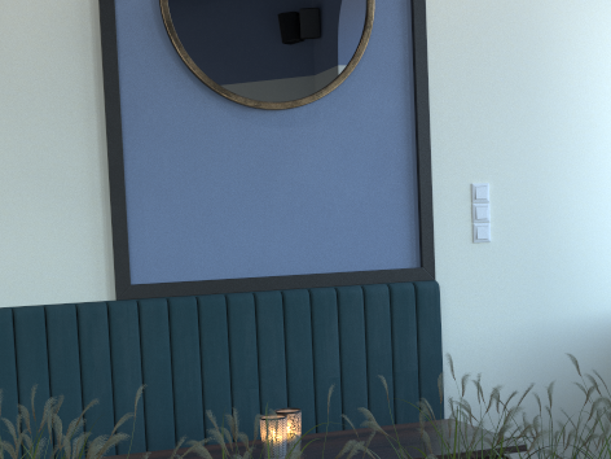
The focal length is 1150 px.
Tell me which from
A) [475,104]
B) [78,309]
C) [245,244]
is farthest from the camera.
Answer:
[475,104]

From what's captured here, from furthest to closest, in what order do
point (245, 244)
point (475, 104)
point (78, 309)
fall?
point (475, 104)
point (245, 244)
point (78, 309)

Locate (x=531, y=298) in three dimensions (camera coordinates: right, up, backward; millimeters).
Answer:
(960, -294, -4846)

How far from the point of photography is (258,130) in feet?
14.6

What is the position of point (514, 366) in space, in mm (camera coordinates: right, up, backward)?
(887, -579, -4819)

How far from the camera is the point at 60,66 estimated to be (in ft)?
13.9

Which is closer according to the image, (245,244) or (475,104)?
(245,244)

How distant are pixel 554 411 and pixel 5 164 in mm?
2478

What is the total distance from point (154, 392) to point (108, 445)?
2164mm

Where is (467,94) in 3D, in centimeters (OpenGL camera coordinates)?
(67, 55, -475)

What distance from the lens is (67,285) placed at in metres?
4.23

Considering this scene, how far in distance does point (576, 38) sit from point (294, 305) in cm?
170

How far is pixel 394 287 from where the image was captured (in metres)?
4.57

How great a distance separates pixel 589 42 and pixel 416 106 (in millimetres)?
872

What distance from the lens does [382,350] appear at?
4538 mm

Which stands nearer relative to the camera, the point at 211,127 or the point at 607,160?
the point at 211,127

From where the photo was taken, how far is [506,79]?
15.8 ft

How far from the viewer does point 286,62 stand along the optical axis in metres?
4.49

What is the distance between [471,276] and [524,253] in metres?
0.27

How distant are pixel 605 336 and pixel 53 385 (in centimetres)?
237

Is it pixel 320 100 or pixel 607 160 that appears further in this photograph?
pixel 607 160

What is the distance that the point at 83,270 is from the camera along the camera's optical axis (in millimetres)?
4244

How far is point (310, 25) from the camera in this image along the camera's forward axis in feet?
14.8
